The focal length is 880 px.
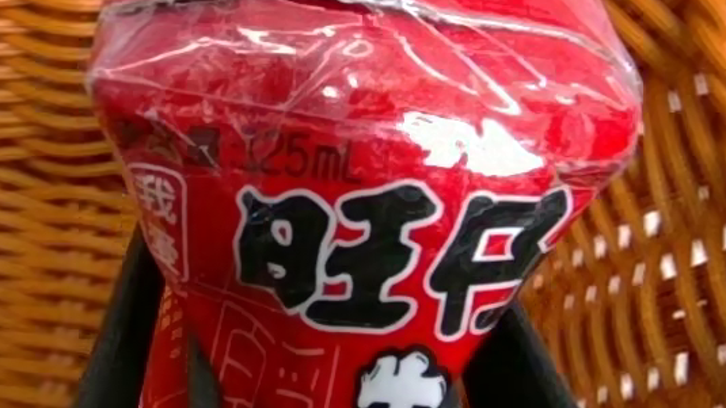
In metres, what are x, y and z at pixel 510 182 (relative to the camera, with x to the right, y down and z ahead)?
(0.011, -0.002, 0.069)

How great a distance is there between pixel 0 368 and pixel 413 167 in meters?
0.135

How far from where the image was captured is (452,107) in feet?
0.220

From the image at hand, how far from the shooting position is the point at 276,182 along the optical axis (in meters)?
0.067

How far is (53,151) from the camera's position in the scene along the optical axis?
0.193 meters

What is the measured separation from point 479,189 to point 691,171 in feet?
0.299

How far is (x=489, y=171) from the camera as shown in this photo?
68 mm

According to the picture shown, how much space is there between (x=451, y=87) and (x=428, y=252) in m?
0.013

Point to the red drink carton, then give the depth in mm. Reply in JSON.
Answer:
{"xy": [360, 155], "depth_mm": 66}

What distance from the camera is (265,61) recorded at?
6.6 centimetres

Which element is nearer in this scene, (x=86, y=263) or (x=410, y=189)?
(x=410, y=189)

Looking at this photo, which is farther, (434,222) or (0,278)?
(0,278)

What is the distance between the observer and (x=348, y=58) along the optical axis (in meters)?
0.067

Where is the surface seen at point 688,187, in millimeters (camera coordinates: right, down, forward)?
(50, -2, 148)

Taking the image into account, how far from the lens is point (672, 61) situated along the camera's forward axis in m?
0.157

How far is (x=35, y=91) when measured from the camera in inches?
7.20
